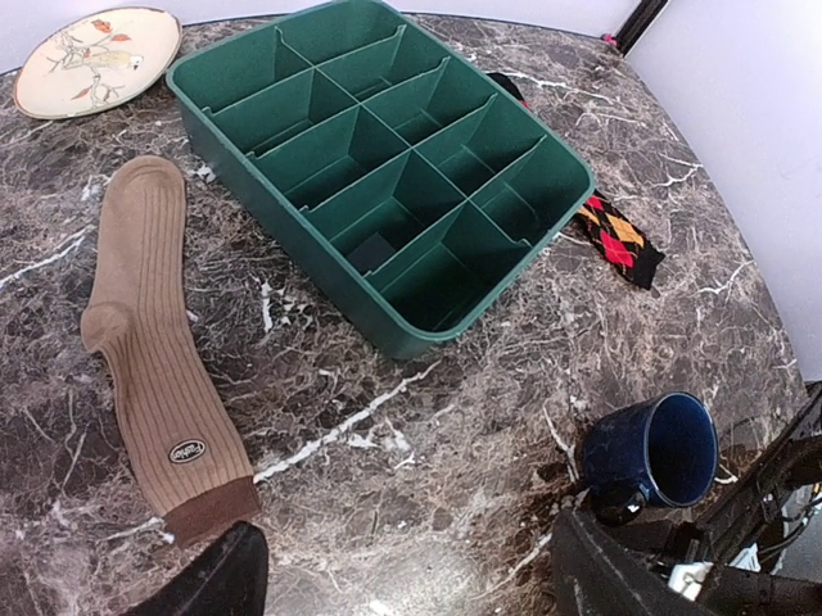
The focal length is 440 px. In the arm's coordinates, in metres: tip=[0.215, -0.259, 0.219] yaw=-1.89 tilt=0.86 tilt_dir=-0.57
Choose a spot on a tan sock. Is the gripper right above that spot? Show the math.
Tan sock: pixel (186, 454)
Spot straight below the gripper: (324, 506)
Offset right in the picture ~ -0.096 m
Offset up in the picture ~ 0.028 m
Picture right, in the arm's axes = (cos(yaw), sin(yaw)) = (cos(-1.89), sin(-1.89)) = (-0.314, -0.949)
Picture up, in the arm's axes = (-sin(yaw), cos(yaw)) = (0.949, -0.314)
Move = offset right * picture right + offset up * picture up = -0.096 * (-0.314, -0.949) + 0.028 * (0.949, -0.314) = (0.057, 0.082) m
Goal = tip + move = (0.215, -0.259) + (0.057, 0.082) = (0.272, -0.177) m
Distance to move = sqrt(0.057**2 + 0.082**2) = 0.100 m
Lined up (within 0.02 m)? 0.100 >= 0.02, so no
